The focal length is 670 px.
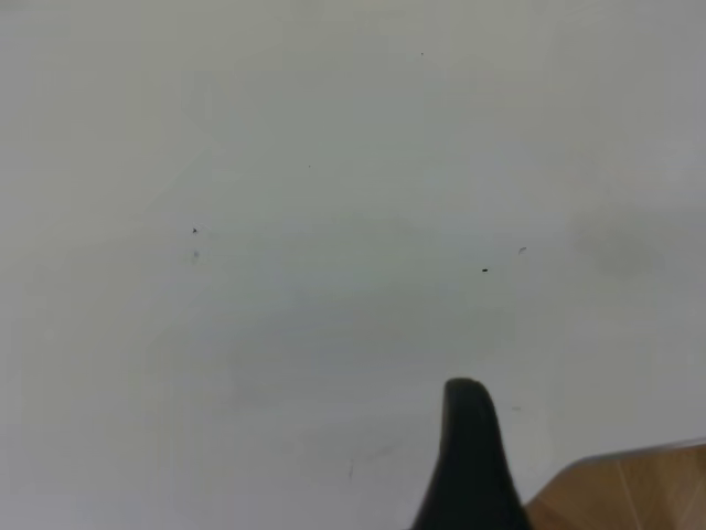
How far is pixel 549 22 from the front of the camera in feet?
1.879

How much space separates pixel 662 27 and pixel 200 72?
0.385 meters

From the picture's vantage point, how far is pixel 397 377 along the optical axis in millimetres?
444

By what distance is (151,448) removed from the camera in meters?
0.431

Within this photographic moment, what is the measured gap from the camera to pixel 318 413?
0.436 metres

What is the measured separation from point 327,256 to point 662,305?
9.08 inches

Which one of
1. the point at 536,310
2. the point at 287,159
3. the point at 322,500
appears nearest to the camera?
the point at 322,500

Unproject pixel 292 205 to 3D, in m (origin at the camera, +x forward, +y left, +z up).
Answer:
(0.506, 0.051, 0.050)

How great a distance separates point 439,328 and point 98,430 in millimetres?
231

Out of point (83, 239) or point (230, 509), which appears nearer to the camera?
point (230, 509)

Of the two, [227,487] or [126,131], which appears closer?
[227,487]

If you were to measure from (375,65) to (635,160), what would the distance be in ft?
0.717

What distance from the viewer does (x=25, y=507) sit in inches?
16.47

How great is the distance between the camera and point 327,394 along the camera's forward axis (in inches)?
17.37

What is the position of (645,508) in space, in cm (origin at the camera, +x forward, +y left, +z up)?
(40.4, -16.9, -13.9)

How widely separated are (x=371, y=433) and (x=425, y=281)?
4.45 inches

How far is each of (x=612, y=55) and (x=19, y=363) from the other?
504mm

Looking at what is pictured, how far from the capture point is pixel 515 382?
1.440ft

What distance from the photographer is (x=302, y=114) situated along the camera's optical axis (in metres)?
0.543

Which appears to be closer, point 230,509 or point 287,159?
point 230,509

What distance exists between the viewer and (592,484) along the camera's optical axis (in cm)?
41.1

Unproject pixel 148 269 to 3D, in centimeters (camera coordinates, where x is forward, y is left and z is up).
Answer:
(48.8, 15.3, 0.2)

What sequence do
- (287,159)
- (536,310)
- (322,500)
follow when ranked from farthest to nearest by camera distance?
1. (287,159)
2. (536,310)
3. (322,500)
